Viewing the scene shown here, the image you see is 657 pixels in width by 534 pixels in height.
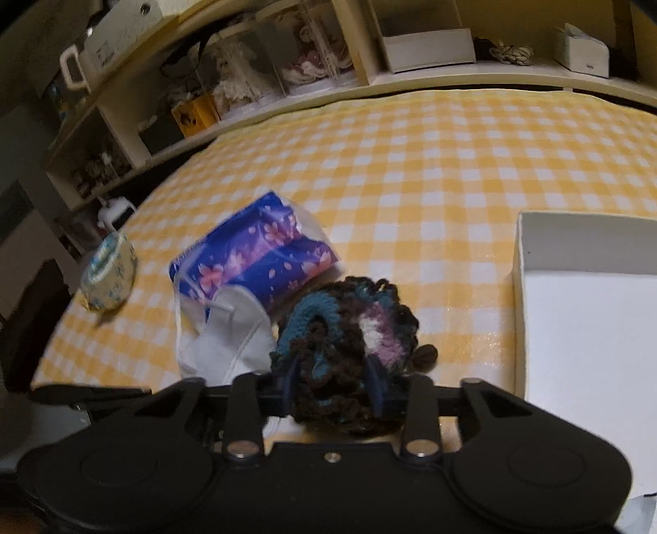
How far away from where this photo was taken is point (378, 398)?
0.305 feet

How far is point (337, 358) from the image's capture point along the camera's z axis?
0.13 metres

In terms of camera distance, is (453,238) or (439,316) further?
(453,238)

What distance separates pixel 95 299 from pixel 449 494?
1.213 ft

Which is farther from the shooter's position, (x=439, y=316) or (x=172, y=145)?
(x=172, y=145)

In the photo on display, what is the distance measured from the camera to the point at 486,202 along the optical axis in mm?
238

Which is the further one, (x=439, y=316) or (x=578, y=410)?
(x=439, y=316)

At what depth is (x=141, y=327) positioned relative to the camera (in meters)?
0.27

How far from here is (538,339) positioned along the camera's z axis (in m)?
0.16

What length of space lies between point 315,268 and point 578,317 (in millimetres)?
188

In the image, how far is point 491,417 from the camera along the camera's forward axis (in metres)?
0.06

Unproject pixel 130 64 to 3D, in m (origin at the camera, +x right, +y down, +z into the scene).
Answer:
(-0.467, -0.501, 0.437)

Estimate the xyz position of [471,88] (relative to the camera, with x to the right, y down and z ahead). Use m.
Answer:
(0.227, -0.327, 0.396)

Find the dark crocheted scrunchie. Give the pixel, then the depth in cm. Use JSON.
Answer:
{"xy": [349, 329], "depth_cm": 13.5}

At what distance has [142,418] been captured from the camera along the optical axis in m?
0.06

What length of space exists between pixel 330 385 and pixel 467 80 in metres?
0.51

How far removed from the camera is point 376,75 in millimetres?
471

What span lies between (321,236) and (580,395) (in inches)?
8.32
